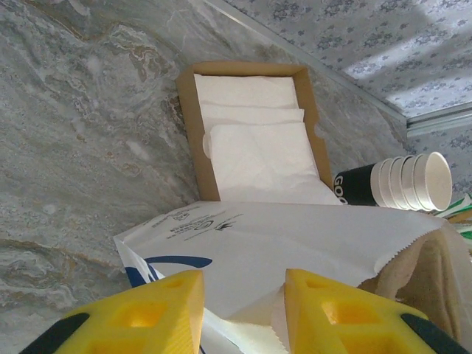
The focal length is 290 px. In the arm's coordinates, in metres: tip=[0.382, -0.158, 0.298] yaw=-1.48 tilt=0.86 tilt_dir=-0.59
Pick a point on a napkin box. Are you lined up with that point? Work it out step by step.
Napkin box: pixel (254, 133)
Spot straight below the gripper: (94, 247)
Error right in the picture: about 0.198 m
Error up in the picture: about 0.162 m
Picture right, in the arm's axes = (cos(yaw), sin(yaw)) = (cos(-1.48), sin(-1.48)) = (0.091, -0.996)
Picture up, in the arm's axes = (-sin(yaw), cos(yaw)) = (0.996, 0.091)
Move = error right * picture right + error up * picture up = 0.198 * (0.091, -0.996) + 0.162 * (0.996, 0.091) = (0.179, -0.182) m
Target = tip + move = (0.382, -0.158) + (0.179, -0.182) = (0.561, -0.340) m
Length of the move = sqrt(0.179^2 + (-0.182)^2) = 0.255 m
Lined up (within 0.02 m)? 0.255 >= 0.02, so no
